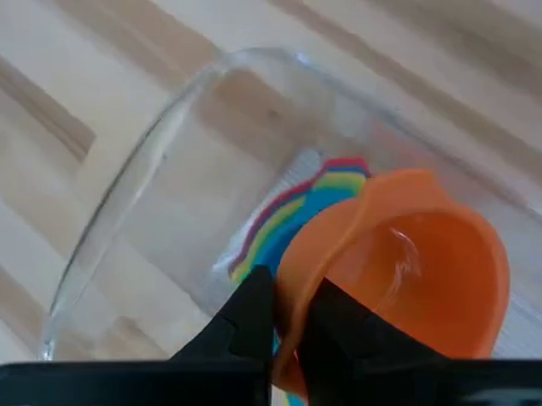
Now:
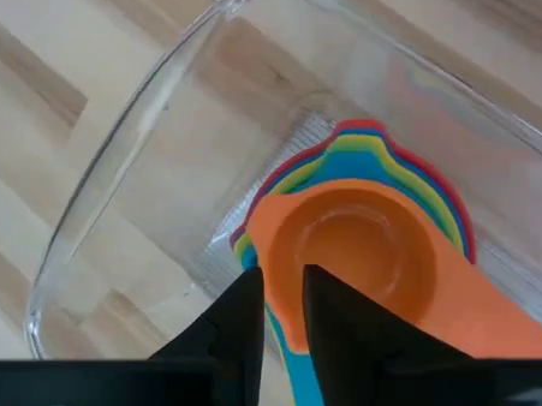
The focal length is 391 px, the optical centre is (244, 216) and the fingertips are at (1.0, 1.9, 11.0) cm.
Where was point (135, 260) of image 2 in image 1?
[142, 286]
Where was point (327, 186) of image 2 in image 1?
[312, 220]
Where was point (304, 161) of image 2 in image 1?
[295, 195]
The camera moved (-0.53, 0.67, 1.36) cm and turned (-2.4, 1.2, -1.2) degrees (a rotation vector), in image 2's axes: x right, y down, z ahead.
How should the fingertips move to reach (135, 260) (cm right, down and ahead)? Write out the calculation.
Match in image 1: (142, 286)
Lens distortion: small
With the camera's turn undone = (142, 286) rotated by (2.4, -1.2, 1.2) degrees = (133, 267)
Disparity in y = 267 - 260 = 7 px, too small to triangulate
Depth ≈ 23.9 cm
Right of the camera = (x - centre x) · depth / focal length = (135 - 244) · 23.9 / 391 = -6.7 cm
Down from the camera = (y - centre y) · depth / focal length = (260 - 216) · 23.9 / 391 = 2.7 cm
Offset = (right, down, depth) - fingertips = (-6.7, 2.7, 23.9) - (1.0, 1.9, 11.0) = (-7.7, 0.8, 12.9) cm
If I closed now, would that point be between the fingertips? no
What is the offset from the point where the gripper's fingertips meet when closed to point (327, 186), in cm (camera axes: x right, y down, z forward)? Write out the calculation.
Match in image 1: (312, 220)
Lens distortion: small
With the camera's turn undone = (312, 220) rotated by (2.4, -1.2, 1.2) degrees = (304, 205)
Disparity in x = 304 - 327 = -23 px
Pixels from centre = 304 - 244 = 60 px
Depth = (focal length · move right - pixels from centre · move ahead) / disparity = (391 · (-0.53) - 60 · 1.36) / (-23) = (-207.23 - 81.6) / (-23) = -288.83 / (-23) = 12.6 cm
Right of the camera = (x - centre x) · depth / focal length = (327 - 244) · 12.6 / 391 = 2.7 cm
Down from the camera = (y - centre y) · depth / focal length = (186 - 216) · 12.6 / 391 = -1.0 cm
Offset = (right, down, depth) - fingertips = (2.7, -1.0, 12.6) - (1.0, 1.9, 11.0) = (1.7, -2.9, 1.6) cm
If I closed now, would that point be between the fingertips? no
